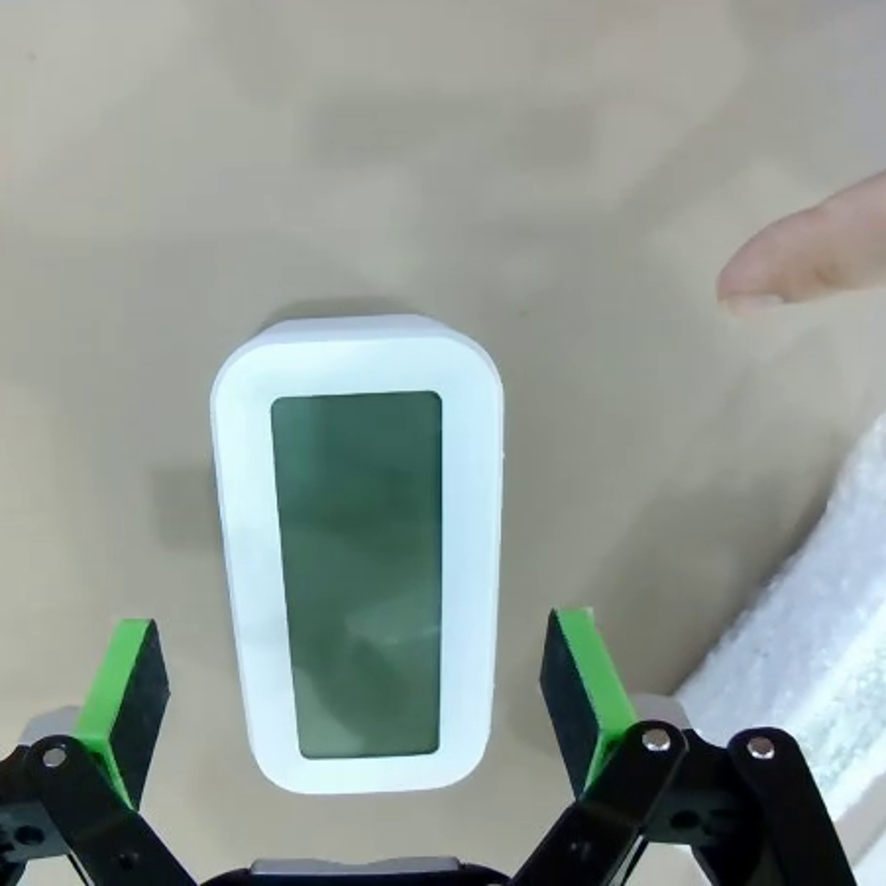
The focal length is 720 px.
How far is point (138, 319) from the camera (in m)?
0.208
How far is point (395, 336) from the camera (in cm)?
16.3
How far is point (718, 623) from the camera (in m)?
0.234
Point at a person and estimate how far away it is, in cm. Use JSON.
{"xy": [875, 248], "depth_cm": 19.5}
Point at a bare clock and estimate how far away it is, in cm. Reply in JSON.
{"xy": [354, 553], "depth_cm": 17.8}
